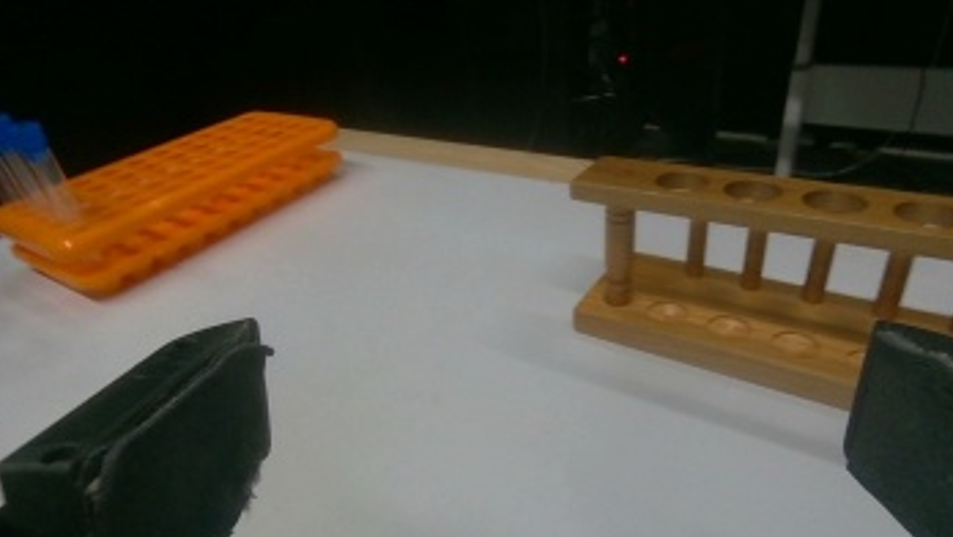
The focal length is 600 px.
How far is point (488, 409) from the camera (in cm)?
27.6
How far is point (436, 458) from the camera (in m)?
0.26
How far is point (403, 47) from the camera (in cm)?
156.3
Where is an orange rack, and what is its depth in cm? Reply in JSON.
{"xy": [173, 195], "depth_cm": 42.0}
